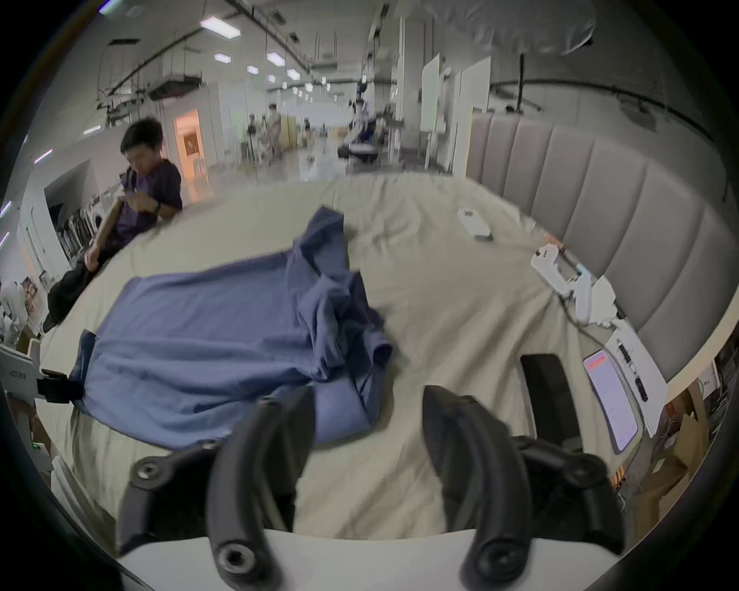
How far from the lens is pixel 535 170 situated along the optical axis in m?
0.492

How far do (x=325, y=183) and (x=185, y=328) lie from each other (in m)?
0.447

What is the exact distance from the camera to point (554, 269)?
0.310 metres

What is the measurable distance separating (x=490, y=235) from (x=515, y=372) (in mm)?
271

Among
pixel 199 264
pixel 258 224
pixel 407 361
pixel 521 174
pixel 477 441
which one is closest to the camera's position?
pixel 477 441

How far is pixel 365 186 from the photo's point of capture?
0.483 meters

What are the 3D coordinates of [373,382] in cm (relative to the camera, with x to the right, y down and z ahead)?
(0.4, 7.9, 18.9)

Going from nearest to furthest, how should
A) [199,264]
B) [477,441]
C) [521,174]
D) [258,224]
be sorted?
[477,441] → [199,264] → [258,224] → [521,174]

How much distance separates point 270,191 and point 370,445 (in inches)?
22.45

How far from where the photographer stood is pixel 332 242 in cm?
32.3

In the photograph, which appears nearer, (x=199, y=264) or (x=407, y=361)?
(x=407, y=361)

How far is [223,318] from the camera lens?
236mm

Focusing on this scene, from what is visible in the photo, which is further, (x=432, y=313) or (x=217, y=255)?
(x=217, y=255)

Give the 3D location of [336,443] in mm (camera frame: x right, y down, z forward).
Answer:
(-28, 126, 159)

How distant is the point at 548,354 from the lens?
0.207 metres

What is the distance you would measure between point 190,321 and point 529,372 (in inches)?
16.75

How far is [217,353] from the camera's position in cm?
20.2

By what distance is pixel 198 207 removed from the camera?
1.465ft

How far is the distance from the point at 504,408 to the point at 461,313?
12.2 cm

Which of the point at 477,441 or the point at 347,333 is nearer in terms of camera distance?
the point at 477,441

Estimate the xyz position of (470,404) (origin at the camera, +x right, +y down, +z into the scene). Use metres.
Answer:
(0.041, 0.044, 0.076)

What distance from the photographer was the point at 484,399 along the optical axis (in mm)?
180

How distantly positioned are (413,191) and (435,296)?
0.323m
